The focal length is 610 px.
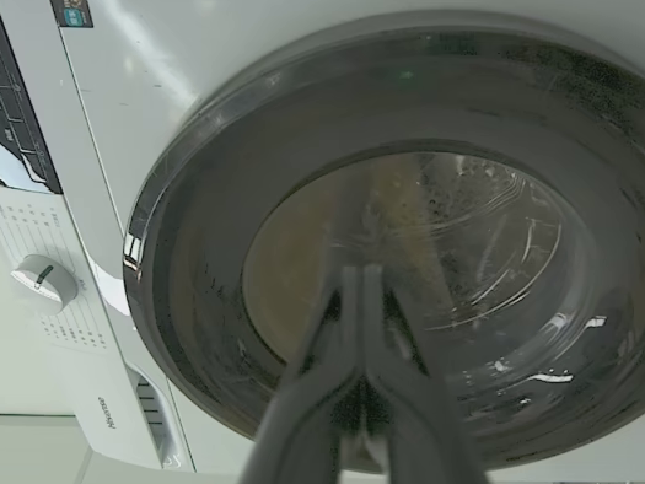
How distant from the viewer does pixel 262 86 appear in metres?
0.37

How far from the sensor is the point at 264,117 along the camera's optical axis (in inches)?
15.05

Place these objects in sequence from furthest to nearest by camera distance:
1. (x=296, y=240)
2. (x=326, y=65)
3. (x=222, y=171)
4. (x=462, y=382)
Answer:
1. (x=462, y=382)
2. (x=296, y=240)
3. (x=222, y=171)
4. (x=326, y=65)

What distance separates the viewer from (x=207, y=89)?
425 mm

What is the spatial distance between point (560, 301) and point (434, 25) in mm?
319

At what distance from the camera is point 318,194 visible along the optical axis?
1.575ft

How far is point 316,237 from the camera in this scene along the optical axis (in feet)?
1.71

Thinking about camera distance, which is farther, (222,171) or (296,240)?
(296,240)

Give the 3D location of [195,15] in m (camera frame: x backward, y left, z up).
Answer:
(-0.394, 0.081, 0.145)

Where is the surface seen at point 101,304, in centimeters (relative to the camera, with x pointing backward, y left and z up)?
(-56.7, 20.3, -5.7)

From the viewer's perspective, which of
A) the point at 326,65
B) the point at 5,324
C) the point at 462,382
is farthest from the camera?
the point at 5,324

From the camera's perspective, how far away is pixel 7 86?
439 millimetres

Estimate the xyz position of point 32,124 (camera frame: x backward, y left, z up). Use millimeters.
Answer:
(-456, 213, 86)

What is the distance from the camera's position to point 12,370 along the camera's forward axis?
1601 millimetres

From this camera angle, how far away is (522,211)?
0.51 metres

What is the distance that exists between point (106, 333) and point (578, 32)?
483 mm

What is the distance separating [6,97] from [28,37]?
0.06 meters

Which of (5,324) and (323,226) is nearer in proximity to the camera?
(323,226)

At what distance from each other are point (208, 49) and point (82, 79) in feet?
0.31

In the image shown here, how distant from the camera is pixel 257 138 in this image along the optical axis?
15.60 inches

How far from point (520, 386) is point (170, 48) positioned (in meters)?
0.45

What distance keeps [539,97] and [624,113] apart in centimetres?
5.6

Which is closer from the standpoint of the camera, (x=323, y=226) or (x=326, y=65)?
(x=326, y=65)
